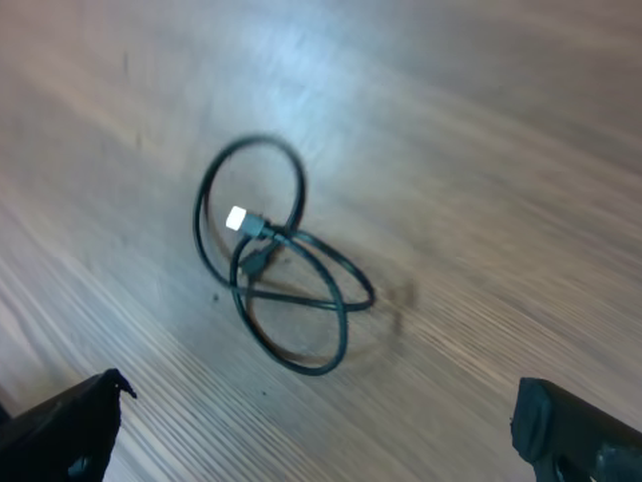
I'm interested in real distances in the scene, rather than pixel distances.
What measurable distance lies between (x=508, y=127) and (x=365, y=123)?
0.096 meters

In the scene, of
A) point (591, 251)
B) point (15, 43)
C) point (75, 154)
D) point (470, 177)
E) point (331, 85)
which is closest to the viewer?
point (591, 251)

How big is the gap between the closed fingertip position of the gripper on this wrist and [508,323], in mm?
212

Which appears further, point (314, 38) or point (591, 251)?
point (314, 38)

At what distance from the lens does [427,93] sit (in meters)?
0.293

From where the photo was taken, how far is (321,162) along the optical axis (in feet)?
1.072

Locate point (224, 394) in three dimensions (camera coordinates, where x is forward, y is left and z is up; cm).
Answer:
(36.5, 8.1, -12.9)

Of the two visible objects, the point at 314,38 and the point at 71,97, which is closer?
the point at 314,38

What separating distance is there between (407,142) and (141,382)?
0.321 m

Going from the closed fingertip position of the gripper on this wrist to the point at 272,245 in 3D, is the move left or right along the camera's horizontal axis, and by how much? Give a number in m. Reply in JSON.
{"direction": "left", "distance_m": 0.038}

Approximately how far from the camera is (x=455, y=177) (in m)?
0.285

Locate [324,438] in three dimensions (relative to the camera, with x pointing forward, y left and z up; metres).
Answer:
(0.325, -0.003, -0.148)

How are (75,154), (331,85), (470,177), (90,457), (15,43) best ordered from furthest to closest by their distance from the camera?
(15,43) → (75,154) → (331,85) → (470,177) → (90,457)

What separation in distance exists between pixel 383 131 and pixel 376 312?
128 mm

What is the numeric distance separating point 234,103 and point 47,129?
0.248 meters

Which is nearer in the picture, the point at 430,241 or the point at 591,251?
the point at 591,251

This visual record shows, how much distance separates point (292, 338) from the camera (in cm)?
33.6

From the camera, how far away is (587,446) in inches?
2.83

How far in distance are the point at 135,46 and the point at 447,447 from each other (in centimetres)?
43.2

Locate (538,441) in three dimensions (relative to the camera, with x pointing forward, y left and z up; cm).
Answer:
(8.8, -4.5, -4.1)

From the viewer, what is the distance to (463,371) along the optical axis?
0.282 metres

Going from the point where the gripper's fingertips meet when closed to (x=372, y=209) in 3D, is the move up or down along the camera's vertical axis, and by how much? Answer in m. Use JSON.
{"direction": "up", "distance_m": 0.057}

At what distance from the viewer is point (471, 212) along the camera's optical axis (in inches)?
11.04

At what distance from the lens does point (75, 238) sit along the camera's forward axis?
0.446m

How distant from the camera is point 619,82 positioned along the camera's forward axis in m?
0.246

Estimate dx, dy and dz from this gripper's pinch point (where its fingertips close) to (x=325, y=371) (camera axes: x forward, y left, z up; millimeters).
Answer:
(229, -3, -63)

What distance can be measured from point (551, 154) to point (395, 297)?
0.134 metres
